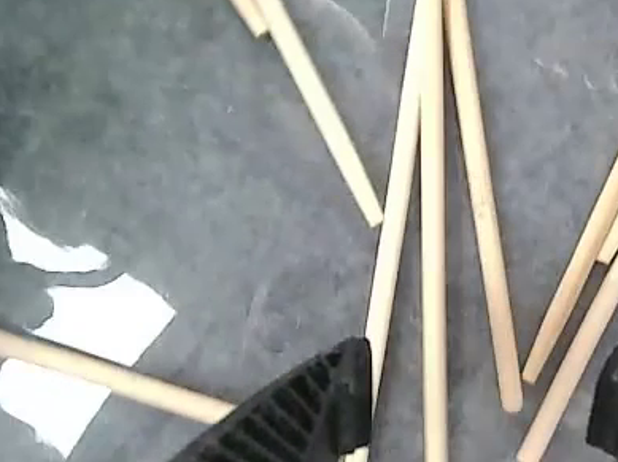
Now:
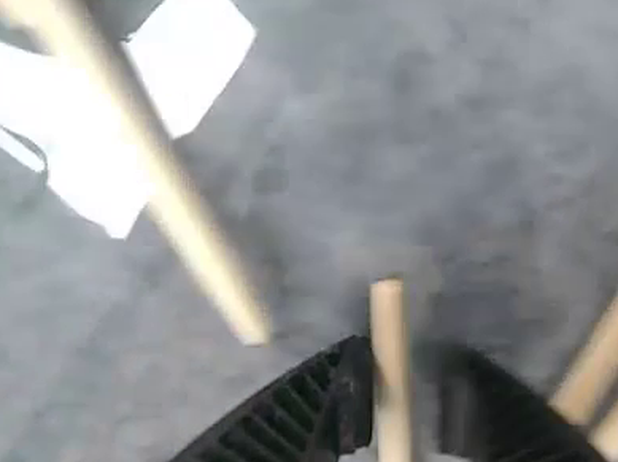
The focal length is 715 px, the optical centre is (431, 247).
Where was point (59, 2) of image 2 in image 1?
[288, 37]
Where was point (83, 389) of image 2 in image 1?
[238, 288]
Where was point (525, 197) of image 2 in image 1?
[524, 161]
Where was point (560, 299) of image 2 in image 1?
[546, 228]
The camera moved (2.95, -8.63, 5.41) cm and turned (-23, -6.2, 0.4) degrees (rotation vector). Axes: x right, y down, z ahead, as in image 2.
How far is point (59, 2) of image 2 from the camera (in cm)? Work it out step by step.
In image 1: (288, 37)
Lens distortion: small
Without the rotation = (288, 37) rotated by (23, 6.2, -0.4) degrees = (341, -330)
Parallax in y = -330 - 2 = -332 px
Pixels from centre = -330 - 247 = -577 px
Depth = (focal length * move down - pixels from centre * move ahead) / parallax = (715 * (-8.63) - (-577) * 5.41) / (-332) = (-6170.45 - (-3121.57)) / (-332) = -3048.88 / (-332) = 9.2 cm
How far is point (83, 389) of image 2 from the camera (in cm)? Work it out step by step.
In image 1: (238, 288)
Lens distortion: small
Without the rotation = (238, 288) rotated by (23, 6.2, -0.4) degrees = (310, -6)
Parallax in y = -6 - 389 = -395 px
Pixels from centre = -6 - 247 = -253 px
Depth = (focal length * move down - pixels from centre * move ahead) / parallax = (715 * (-8.63) - (-253) * 5.41) / (-395) = (-6170.45 - (-1368.73)) / (-395) = -4801.72 / (-395) = 12.2 cm
